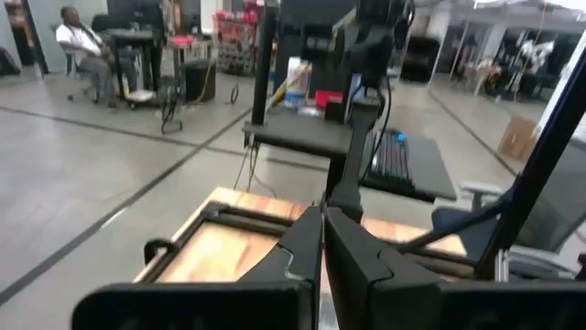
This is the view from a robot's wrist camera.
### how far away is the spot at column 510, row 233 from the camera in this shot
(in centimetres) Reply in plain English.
Measured from the camera, the spot at column 510, row 233 is 64.2 centimetres away.

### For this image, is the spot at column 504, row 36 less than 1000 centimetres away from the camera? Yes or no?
yes

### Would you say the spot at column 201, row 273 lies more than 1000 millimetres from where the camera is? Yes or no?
no

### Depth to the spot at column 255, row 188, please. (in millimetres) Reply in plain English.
The range from the camera to the spot at column 255, row 188 is 2517 millimetres.

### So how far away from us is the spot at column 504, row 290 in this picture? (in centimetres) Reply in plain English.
The distance from the camera to the spot at column 504, row 290 is 3.5 centimetres.

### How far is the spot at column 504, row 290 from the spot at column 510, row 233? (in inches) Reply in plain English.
Taking depth into account, the spot at column 504, row 290 and the spot at column 510, row 233 are 30.1 inches apart.

